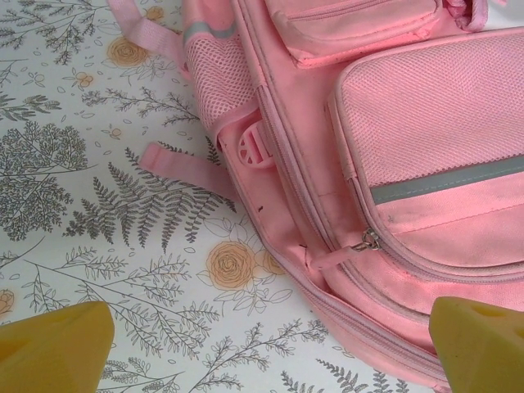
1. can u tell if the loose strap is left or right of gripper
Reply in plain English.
I'd say left.
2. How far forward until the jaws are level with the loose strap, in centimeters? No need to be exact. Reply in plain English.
20 centimeters forward.
